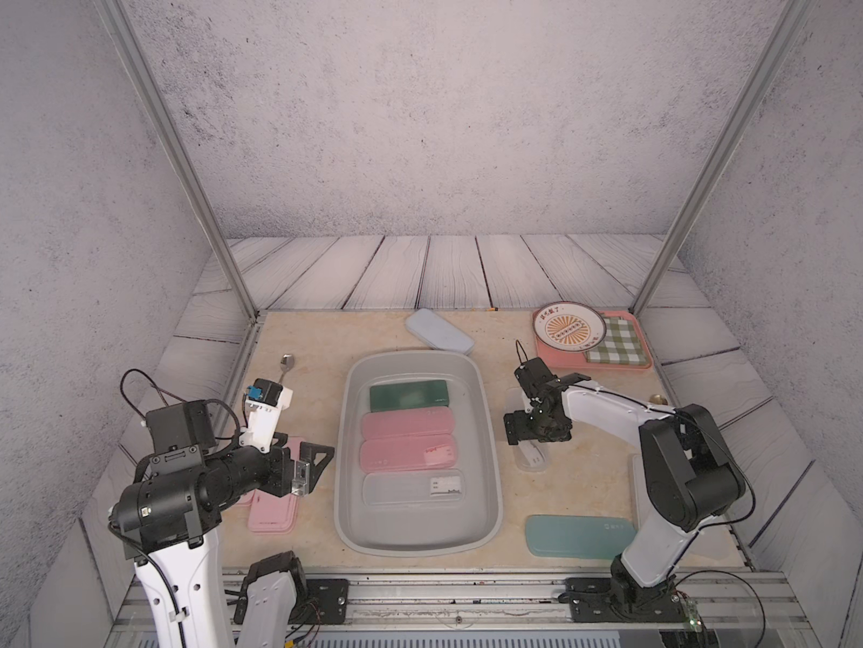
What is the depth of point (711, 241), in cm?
96.0
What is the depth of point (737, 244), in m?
0.872
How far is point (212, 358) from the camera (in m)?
1.058
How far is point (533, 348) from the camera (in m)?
1.135
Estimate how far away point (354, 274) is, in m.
1.173
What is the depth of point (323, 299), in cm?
124.7
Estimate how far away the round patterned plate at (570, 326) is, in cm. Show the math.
Opposite edges: (532, 326), (607, 326)
Physical size ≈ 20.6 cm
Apparent size = 607 - 532 = 75 px
Focal length ≈ 410 px
Depth = focal length * physical size / apparent size = 410 * 20.6 / 75 = 112.6 cm
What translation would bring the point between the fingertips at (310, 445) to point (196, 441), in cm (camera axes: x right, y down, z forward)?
-8.3, -4.8, -17.1
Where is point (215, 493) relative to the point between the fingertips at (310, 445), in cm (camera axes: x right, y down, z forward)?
-4.0, -0.5, -21.2
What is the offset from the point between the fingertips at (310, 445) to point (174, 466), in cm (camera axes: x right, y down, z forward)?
-9.4, -2.8, -19.3
